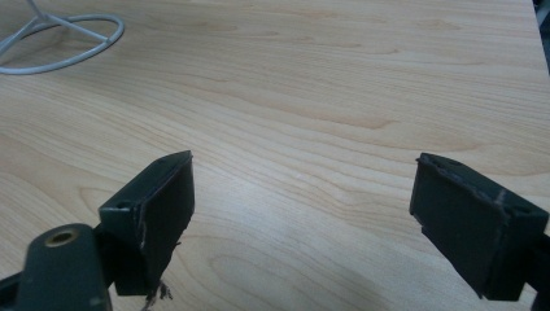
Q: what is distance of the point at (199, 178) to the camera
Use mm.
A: 165
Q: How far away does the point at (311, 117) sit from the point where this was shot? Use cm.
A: 19.5
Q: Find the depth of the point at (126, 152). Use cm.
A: 18.5
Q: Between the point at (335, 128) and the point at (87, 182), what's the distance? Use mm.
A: 158
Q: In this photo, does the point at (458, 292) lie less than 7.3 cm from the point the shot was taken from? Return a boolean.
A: False
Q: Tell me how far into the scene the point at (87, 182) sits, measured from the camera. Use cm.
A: 17.0
